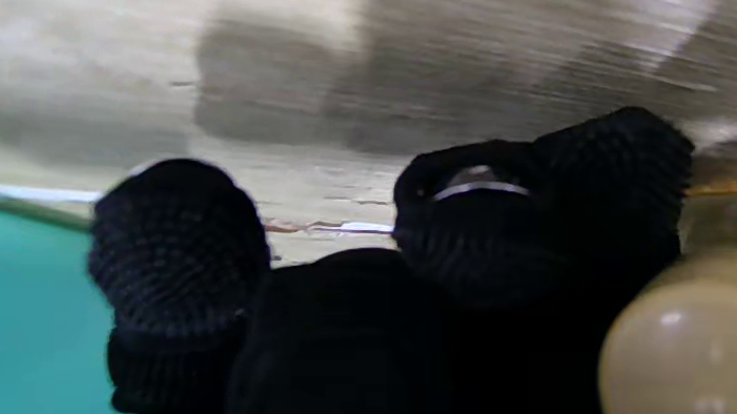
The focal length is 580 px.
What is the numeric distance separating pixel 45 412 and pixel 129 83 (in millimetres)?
81

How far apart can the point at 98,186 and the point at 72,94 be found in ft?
0.127

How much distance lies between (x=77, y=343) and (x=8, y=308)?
16 mm

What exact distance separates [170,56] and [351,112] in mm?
26

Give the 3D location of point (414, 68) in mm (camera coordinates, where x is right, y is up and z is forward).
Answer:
(6, 19, 77)

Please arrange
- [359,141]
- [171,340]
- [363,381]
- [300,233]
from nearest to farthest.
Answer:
[363,381]
[171,340]
[359,141]
[300,233]

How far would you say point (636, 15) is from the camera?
6.4 centimetres

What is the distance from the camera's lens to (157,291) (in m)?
0.070

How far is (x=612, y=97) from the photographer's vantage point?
0.274ft

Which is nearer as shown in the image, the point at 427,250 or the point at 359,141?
the point at 427,250

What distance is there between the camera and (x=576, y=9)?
2.50 inches

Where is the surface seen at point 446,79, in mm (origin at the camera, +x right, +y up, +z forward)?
(11, 18, 79)

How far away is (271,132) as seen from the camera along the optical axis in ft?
0.320

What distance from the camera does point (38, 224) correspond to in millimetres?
138

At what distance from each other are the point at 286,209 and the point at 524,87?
7.3cm

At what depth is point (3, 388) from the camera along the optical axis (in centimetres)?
12.6

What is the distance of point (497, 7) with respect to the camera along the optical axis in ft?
0.210

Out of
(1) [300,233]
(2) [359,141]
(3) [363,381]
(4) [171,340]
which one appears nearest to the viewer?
(3) [363,381]

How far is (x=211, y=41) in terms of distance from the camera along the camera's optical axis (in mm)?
73

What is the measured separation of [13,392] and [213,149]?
0.212ft

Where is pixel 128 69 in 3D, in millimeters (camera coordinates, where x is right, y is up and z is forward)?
(-31, 18, 80)

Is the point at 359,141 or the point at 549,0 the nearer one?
the point at 549,0

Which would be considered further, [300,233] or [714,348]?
[300,233]
